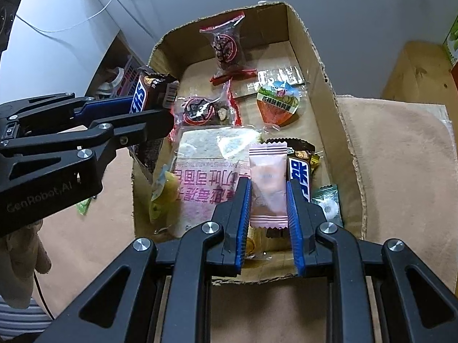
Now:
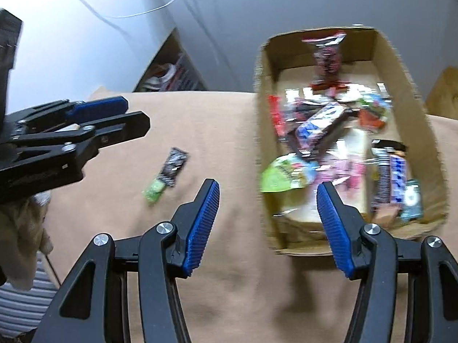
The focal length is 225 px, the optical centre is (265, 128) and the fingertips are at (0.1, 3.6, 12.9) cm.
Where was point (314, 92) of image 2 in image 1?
[214, 87]
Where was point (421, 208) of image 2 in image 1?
[342, 222]
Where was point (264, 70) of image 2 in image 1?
[155, 70]
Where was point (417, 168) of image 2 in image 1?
[335, 171]
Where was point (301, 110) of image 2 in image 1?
[189, 111]
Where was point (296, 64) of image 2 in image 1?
[202, 58]
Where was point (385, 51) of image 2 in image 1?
[295, 27]
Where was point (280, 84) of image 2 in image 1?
[184, 82]
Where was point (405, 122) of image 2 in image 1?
[319, 112]
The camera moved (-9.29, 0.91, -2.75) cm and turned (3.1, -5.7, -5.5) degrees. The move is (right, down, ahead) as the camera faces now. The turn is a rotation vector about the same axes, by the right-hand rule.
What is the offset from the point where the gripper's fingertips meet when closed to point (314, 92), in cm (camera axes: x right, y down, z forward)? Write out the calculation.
Same point in image 1: (214, 87)
Lens distortion: small
With the camera's turn undone = (214, 87) rotated by (-3.1, 5.7, 5.5) degrees = (241, 97)
Disparity in x = 241 - 314 = -73 px
Pixels from centre = 241 - 265 = -24 px
Depth = (focal length · move right - pixels from centre · move ahead) / disparity = (225 · (-9.29) - (-24) · (-2.75)) / (-73) = (-2090.25 - 66) / (-73) = -2156.25 / (-73) = 29.5 cm
Right of the camera ≈ 6.6 cm
Down from the camera ≈ -4.8 cm
From the fingertips = (right, down, depth) - fingertips = (6.6, -4.8, 29.5) - (0.1, 3.6, 12.9) = (6.5, -8.4, 16.6) cm
Between the fingers? no
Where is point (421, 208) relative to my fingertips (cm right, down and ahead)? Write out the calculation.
Same point in image 1: (342, 222)
Lens distortion: too large to triangulate
Depth ≈ 18.8 cm
Right of the camera ≈ 16.8 cm
Down from the camera ≈ 8.6 cm
From the fingertips = (right, down, depth) - fingertips = (16.8, 8.6, 18.8) - (0.1, 3.6, 12.9) = (16.7, 5.0, 5.9) cm
Between the fingers? no
